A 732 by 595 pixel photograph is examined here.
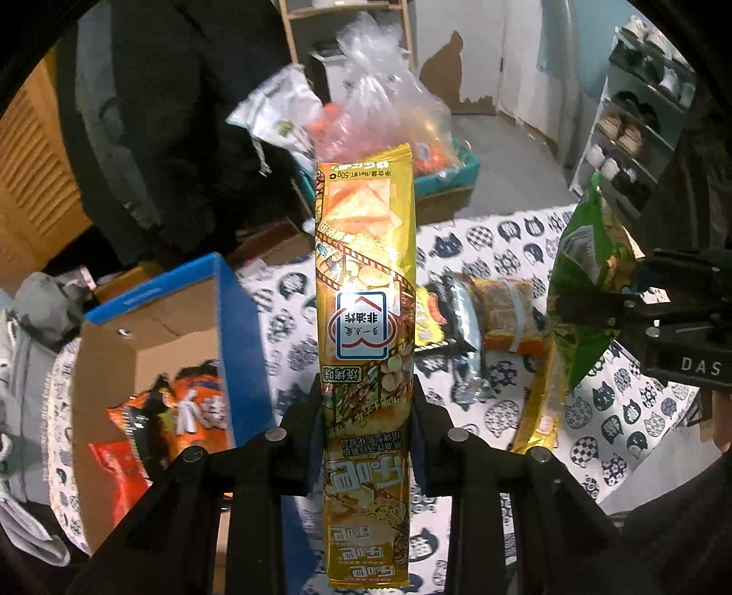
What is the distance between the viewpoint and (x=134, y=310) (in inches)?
9.73

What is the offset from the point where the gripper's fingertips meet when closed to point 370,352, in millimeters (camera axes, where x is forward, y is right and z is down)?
(-36, 3, -20)

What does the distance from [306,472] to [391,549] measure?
0.067 meters

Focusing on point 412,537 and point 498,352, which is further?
point 498,352

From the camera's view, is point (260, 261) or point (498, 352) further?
point (260, 261)

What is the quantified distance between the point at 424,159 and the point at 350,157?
5.97 inches

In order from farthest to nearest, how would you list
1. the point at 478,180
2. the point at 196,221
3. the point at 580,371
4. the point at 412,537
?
the point at 478,180, the point at 196,221, the point at 412,537, the point at 580,371

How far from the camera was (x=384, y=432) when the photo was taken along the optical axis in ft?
0.296

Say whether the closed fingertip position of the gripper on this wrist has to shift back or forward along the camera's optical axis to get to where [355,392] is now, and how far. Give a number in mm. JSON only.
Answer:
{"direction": "back", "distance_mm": 38}

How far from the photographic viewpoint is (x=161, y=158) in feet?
1.066

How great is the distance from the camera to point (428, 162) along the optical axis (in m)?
0.459

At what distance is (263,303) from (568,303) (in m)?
0.315

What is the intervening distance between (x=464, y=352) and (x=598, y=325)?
154 mm

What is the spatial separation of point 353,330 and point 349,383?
0.018 metres

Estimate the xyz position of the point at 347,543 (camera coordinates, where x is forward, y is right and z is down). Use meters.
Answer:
(0.086, -0.007, 0.098)

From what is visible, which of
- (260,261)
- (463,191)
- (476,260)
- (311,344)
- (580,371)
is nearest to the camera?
(580,371)

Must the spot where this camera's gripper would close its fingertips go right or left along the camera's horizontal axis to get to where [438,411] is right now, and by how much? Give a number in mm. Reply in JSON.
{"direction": "right", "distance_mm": 26}

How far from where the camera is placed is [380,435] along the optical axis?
0.090 meters

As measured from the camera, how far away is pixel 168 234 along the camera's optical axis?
17.41 inches

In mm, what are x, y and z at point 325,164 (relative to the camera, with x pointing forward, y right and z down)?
(108, -16, -61)

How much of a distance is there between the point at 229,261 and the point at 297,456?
2.492 feet

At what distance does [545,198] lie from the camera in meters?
0.971

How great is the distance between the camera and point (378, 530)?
0.288ft

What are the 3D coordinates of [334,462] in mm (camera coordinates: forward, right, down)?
(91, -11, 56)

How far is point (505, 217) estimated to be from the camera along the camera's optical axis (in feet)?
1.187

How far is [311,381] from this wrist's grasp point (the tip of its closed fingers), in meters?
0.153

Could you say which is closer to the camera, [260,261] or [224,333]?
[224,333]
